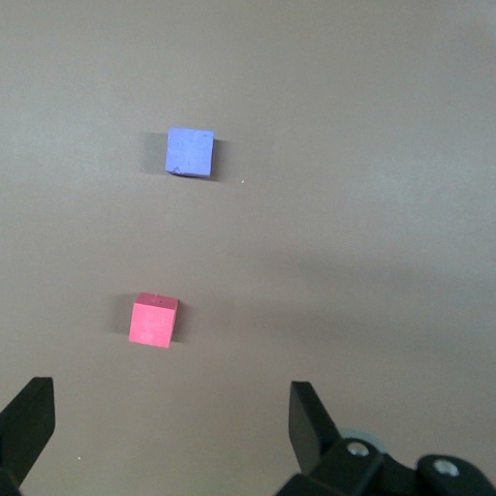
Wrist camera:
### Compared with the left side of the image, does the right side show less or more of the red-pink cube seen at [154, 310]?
Less

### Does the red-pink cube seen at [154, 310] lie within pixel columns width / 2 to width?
No

